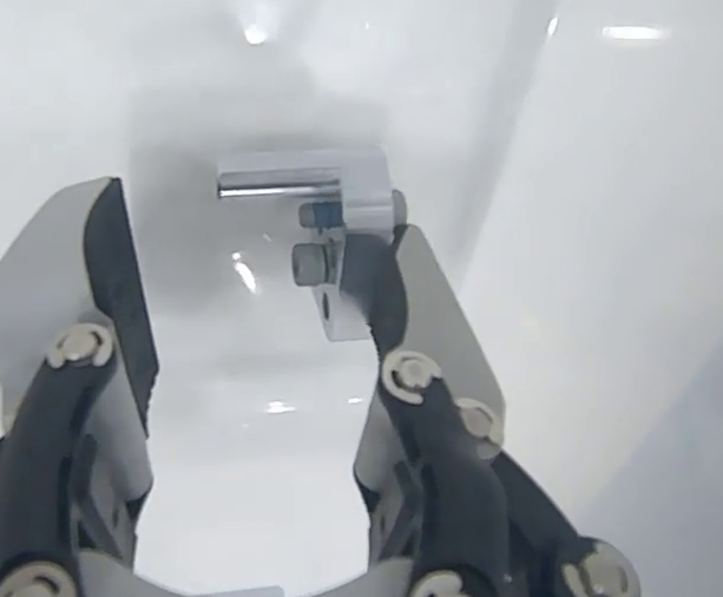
(1) how far away is the small metal bracket seen at (x=321, y=203) from the camera in this shot
(in cm)
Solution: 12.1 centimetres
(2) Using depth, how far is the small metal bracket seen at (x=321, y=203) from pixel (x=118, y=197) in cm?
Solution: 4.3 centimetres
(3) Give the depth of pixel (x=118, y=197) relative to the camera. (in cm)
Solution: 10.9 centimetres
(4) Which one is more distant from the lens: pixel (x=488, y=451) or pixel (x=344, y=258)?
Solution: pixel (x=344, y=258)
(5) Is it the case that pixel (x=71, y=34) lies farther from the camera than pixel (x=256, y=189)?
Solution: no
(6) Let me know whether pixel (x=172, y=539) is farther from the camera than 10 centimetres.
Solution: yes
